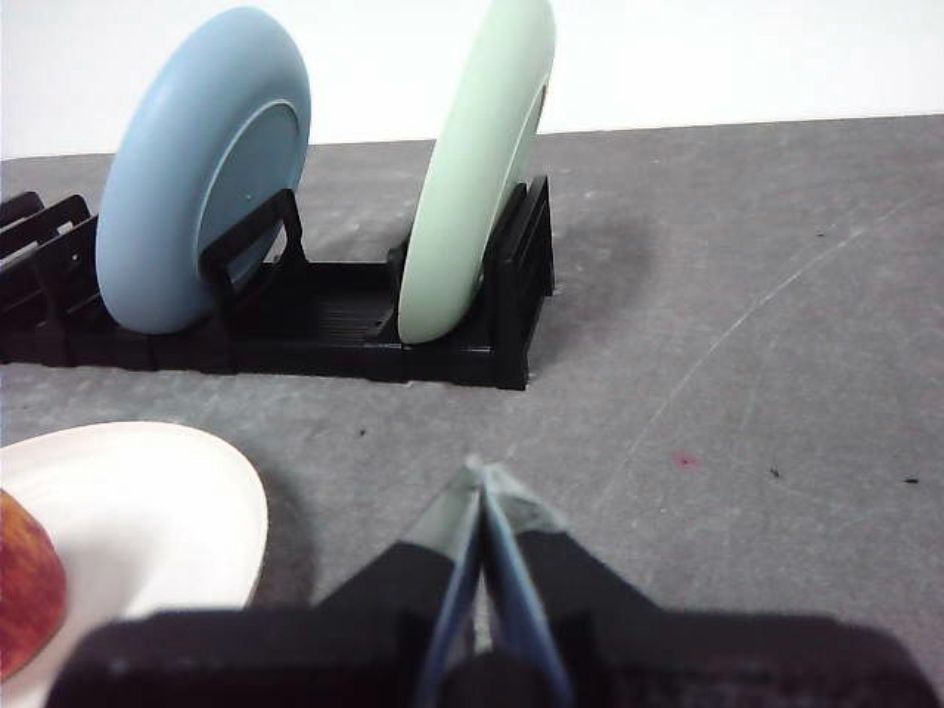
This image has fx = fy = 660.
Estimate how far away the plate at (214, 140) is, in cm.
35.9
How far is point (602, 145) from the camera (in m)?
0.700
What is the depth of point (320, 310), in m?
0.452
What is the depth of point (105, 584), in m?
0.272
